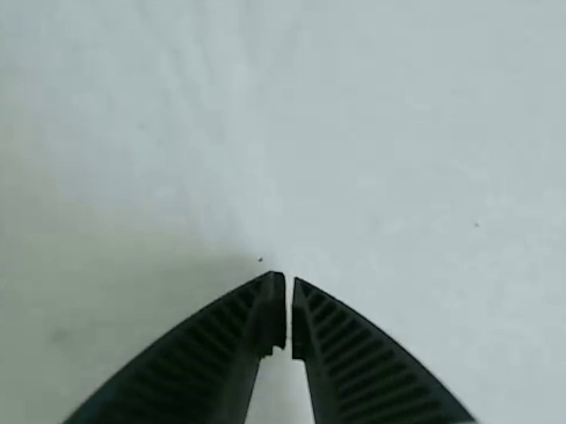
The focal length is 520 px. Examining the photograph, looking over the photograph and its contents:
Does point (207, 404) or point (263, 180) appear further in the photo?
point (263, 180)

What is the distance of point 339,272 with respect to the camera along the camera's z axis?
5.37 inches

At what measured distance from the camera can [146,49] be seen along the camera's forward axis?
0.132 metres

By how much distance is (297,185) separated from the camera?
0.442 feet

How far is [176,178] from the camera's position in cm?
13.4

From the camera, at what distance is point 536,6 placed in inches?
5.24

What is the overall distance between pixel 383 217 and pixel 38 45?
95 mm

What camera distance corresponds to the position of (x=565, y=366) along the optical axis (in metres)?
0.140

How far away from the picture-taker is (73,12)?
0.131 meters

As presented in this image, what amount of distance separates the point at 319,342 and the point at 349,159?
0.168 feet

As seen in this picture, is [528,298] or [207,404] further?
[528,298]

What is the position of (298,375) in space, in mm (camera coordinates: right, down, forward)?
(4, 43, 137)

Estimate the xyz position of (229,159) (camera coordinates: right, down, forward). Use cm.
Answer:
(-1.4, -1.3, 13.4)

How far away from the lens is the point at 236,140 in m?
0.134

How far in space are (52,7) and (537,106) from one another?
124mm

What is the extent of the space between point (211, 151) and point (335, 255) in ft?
0.137

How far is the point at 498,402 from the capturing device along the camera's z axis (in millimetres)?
140

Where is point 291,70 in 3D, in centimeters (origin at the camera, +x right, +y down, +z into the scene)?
(0.2, -3.6, 13.3)

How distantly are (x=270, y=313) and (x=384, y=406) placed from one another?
40 millimetres

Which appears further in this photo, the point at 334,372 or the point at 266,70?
the point at 266,70
